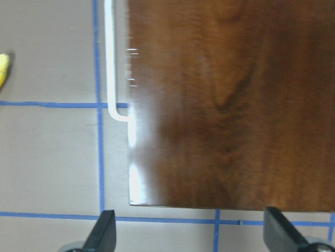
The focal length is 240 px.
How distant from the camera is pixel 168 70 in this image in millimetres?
259

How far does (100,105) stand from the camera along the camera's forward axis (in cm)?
47.9

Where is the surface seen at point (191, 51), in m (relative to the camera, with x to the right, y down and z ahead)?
(0.024, -0.079, 0.256)

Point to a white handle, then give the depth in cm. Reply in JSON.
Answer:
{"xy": [111, 62], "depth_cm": 46.6}

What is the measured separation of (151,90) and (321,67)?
18.3 cm

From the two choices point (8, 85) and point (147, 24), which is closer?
point (147, 24)

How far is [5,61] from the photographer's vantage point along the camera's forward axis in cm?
44.7

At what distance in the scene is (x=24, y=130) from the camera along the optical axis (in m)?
0.49

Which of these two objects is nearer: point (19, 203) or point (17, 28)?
point (17, 28)

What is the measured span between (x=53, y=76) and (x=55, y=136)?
0.12 metres

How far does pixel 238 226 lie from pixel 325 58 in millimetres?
382

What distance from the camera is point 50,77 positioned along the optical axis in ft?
1.55

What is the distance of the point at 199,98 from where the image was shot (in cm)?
26.4

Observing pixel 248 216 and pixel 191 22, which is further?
pixel 248 216

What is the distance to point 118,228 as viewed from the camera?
517 millimetres

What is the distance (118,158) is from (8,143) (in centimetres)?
22.6

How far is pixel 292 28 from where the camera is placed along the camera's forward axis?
0.25m

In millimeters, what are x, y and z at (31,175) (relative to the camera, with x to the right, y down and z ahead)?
(-286, 101, 504)
